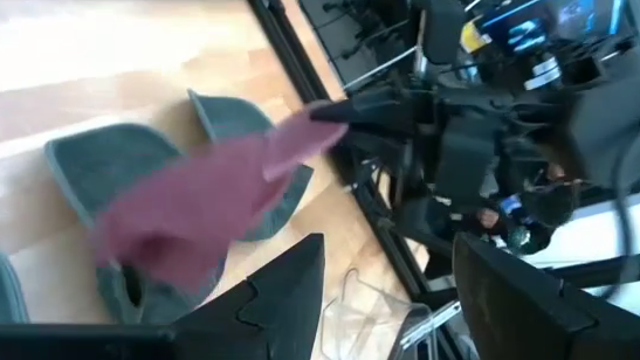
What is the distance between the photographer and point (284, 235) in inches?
23.80

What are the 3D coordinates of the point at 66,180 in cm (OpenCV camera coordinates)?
(-24.8, 0.1, 38.2)

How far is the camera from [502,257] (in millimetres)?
86

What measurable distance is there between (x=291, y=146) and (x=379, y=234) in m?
0.589

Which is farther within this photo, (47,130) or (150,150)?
(150,150)

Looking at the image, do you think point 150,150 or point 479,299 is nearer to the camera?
point 479,299

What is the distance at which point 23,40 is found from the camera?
0.408m

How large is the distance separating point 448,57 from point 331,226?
0.496m

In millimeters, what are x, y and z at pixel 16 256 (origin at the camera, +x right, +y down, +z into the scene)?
(-264, 67, 343)

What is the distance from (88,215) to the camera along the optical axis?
0.381 meters

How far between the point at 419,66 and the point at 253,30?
53.9 cm

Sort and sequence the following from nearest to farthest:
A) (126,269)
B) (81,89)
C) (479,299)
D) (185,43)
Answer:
(479,299) < (126,269) < (81,89) < (185,43)

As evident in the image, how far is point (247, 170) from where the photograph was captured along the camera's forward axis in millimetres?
267

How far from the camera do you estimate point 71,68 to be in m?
0.436

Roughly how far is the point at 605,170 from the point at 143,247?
33.2cm

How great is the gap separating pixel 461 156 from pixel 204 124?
365 millimetres

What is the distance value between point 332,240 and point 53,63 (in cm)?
48.3

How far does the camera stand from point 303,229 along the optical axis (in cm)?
65.3

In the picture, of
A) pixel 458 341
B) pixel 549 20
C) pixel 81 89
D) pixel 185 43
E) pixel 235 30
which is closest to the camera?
pixel 81 89

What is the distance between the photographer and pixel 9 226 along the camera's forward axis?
347 millimetres

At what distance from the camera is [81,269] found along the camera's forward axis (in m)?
0.377

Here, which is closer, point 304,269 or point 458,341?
point 304,269

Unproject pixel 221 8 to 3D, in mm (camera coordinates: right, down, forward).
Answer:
(-173, -303, 680)
